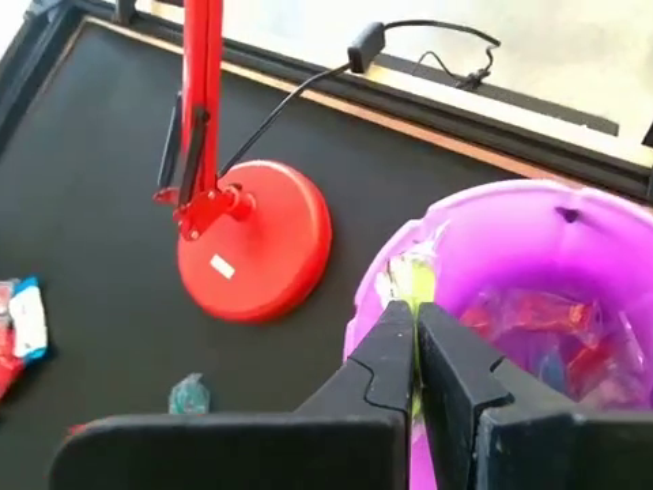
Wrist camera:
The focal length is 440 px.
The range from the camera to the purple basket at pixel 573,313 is 272 mm.
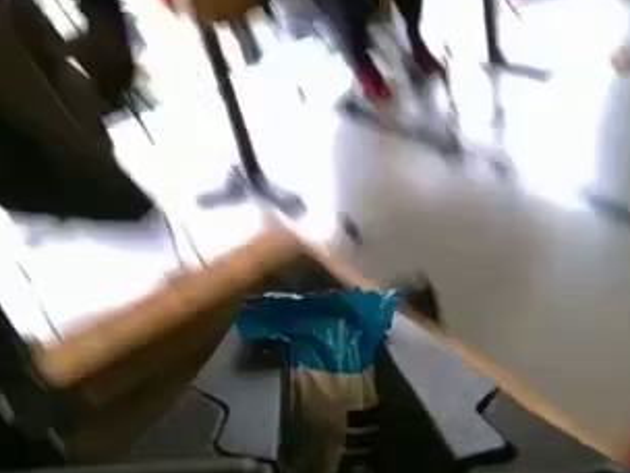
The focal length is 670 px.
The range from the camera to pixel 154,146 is 3341 mm.
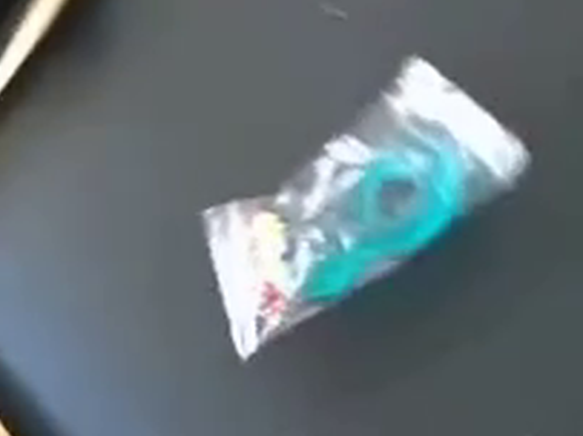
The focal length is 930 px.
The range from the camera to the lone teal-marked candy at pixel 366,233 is 207 mm.
